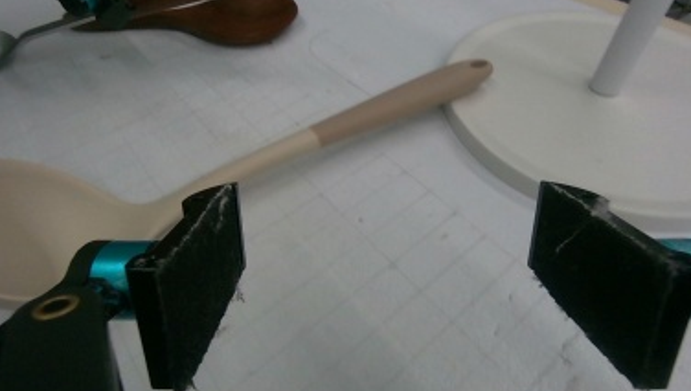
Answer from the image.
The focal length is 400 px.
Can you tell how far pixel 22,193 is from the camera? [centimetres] 19.8 centimetres
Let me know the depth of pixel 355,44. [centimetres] 32.4 centimetres
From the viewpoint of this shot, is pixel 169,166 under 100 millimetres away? no
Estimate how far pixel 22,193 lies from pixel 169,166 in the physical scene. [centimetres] 7.4 centimetres
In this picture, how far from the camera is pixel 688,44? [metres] 0.285 metres
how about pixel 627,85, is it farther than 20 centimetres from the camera yes
